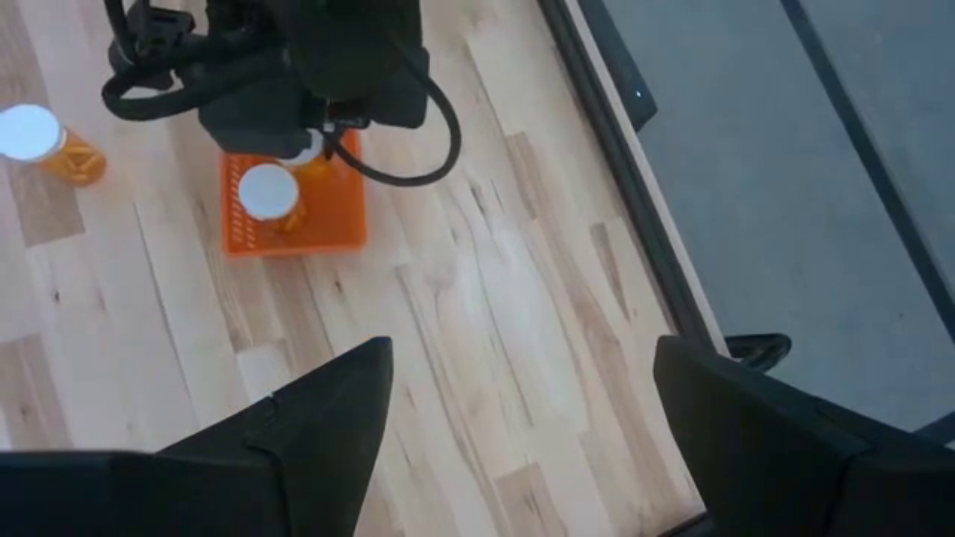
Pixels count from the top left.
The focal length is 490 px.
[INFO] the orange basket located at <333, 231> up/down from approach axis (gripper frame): 69 mm down
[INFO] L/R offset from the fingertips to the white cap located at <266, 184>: 181 mm to the left
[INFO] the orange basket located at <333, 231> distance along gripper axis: 340 mm
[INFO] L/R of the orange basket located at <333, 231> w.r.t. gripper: Left
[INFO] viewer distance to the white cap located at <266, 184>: 385 mm
